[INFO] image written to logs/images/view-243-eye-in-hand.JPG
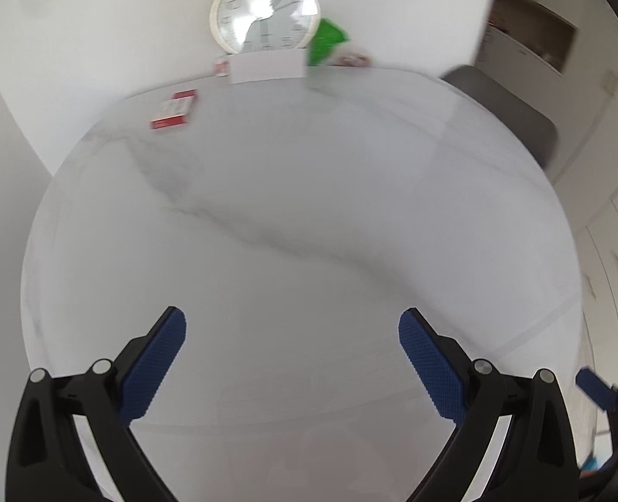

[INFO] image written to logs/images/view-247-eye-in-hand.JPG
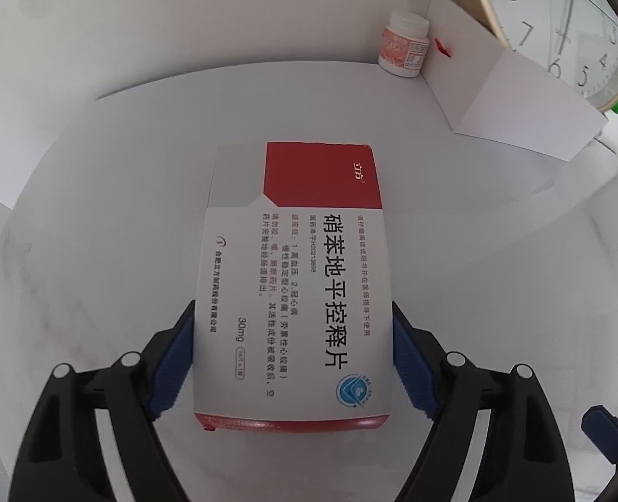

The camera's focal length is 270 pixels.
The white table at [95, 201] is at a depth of 0.167 metres.
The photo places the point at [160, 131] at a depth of 0.196 metres.
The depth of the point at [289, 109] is 0.208 metres.
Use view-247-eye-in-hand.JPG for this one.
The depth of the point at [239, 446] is 0.111 metres.
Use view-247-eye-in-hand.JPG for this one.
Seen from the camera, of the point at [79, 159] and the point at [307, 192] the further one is the point at [79, 159].
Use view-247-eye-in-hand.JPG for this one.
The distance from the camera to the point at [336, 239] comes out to 0.116 metres.
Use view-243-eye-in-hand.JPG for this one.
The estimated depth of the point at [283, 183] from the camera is 0.405 metres.
